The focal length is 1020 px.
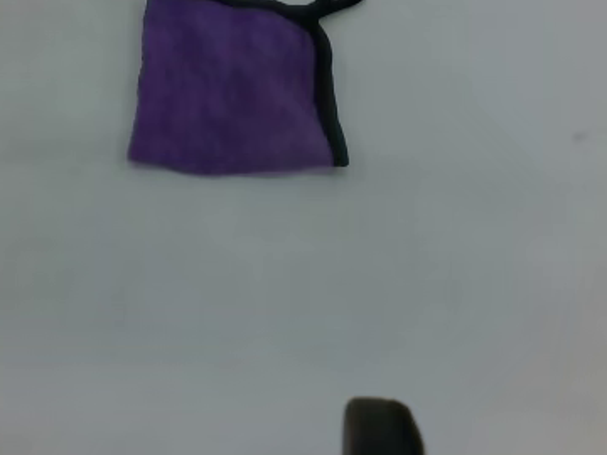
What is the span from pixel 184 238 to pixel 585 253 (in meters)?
0.203

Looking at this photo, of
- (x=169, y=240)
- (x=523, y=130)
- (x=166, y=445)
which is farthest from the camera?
(x=523, y=130)

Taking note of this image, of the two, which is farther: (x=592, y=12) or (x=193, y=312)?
(x=592, y=12)

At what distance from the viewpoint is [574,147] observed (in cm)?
56.9

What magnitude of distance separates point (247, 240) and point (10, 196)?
12.6cm

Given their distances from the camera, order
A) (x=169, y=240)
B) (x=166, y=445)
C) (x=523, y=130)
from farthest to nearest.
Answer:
(x=523, y=130), (x=169, y=240), (x=166, y=445)

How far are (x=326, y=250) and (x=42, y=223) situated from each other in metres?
0.147

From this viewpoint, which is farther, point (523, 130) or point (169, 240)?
point (523, 130)

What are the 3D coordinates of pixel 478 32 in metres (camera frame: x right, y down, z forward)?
(0.100, -0.113, 0.602)

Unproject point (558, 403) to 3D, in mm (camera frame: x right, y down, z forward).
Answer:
(118, 82, 498)

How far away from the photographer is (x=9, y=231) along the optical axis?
0.516 metres

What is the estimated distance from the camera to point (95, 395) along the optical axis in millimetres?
480

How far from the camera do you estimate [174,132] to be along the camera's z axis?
21.55 inches

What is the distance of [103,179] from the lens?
0.536 meters

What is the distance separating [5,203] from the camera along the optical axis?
1.720ft

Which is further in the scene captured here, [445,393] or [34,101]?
[34,101]

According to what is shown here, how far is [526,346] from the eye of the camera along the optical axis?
0.511 meters

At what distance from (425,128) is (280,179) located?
0.284 feet

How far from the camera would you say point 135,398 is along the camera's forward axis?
1.578ft

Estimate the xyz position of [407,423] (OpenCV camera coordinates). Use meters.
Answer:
(0.047, 0.090, 0.484)

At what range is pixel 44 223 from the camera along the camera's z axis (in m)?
0.521

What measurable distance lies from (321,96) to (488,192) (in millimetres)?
103

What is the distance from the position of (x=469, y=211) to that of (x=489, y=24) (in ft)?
0.418
